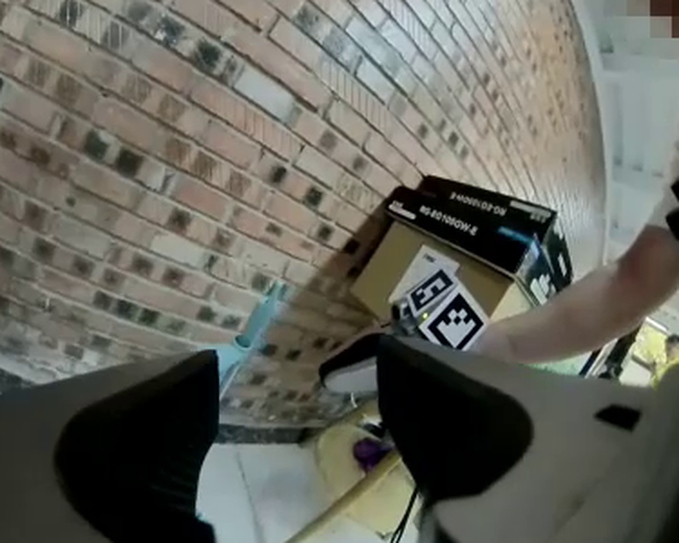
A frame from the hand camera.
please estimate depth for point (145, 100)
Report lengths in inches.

~13.0in

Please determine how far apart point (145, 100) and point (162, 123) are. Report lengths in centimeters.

~5.1cm

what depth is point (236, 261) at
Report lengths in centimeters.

~57.8cm

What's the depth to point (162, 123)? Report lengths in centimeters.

~36.6cm

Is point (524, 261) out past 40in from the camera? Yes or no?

no

